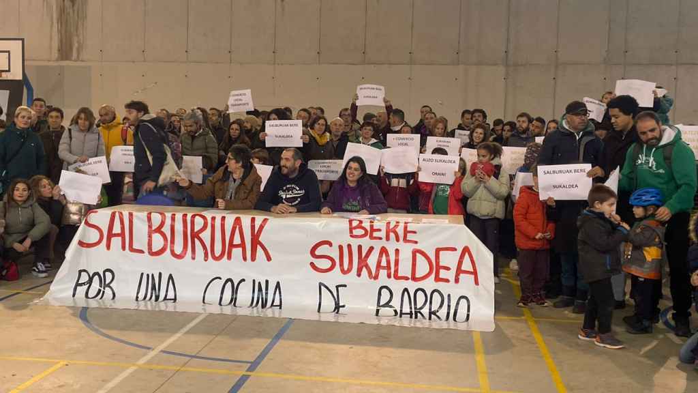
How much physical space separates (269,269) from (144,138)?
3006 millimetres

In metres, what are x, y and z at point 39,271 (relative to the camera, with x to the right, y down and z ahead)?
(-3.91, 0.95, 8.63)

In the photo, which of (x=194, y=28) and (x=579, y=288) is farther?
(x=194, y=28)

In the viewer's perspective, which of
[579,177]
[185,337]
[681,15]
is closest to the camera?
[185,337]

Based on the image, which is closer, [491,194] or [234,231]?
[234,231]

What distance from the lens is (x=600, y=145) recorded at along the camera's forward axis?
25.3 ft

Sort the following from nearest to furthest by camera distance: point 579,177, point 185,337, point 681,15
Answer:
point 185,337 < point 579,177 < point 681,15

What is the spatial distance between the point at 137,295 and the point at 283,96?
10.1 meters

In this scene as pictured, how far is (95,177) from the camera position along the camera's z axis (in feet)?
27.7

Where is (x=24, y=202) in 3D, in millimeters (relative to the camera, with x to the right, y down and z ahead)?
(-4077, 81, 8602)

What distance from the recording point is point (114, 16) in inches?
665

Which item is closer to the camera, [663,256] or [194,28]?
[663,256]

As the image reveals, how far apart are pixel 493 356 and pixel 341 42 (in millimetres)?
11872

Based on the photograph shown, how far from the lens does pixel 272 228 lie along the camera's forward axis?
6953 mm

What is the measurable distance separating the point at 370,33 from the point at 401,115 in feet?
19.5

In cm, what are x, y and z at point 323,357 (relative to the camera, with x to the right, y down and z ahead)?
(-21, 133, 566)

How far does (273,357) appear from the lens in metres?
5.63

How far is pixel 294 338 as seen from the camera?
6.11 metres

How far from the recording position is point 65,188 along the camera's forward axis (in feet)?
27.9

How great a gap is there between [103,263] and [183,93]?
10254 mm

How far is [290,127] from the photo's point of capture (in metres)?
9.46

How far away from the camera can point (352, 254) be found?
6809 mm

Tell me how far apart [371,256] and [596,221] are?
2.13m
